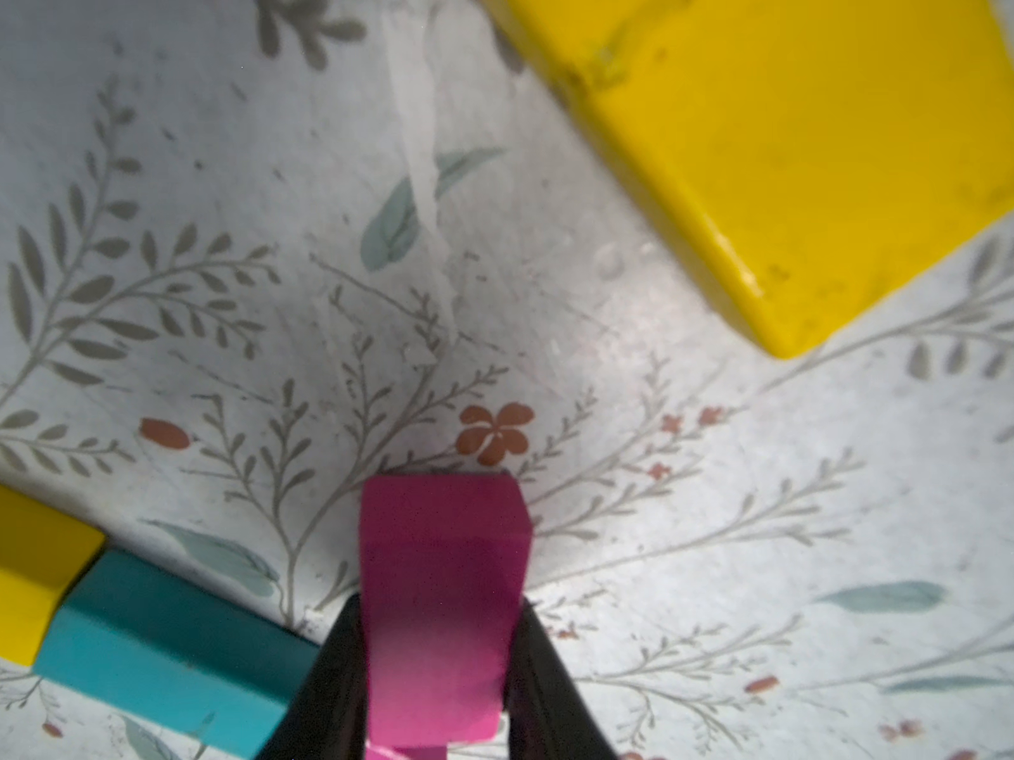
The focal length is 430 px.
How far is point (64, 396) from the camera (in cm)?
7.9
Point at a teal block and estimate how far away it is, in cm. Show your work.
Location: (147, 645)
Edges: (146, 717), (206, 592)
Span in pixels = √((206 - 146)² + (717 - 592)²) = 139 px
Actual span ≈ 3.1 cm
Distance from the camera = focal length × actual span / span in pixels = 430 × 3.1 / 139 = 9.6 cm
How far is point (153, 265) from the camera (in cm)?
6.7
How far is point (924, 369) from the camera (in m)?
0.07
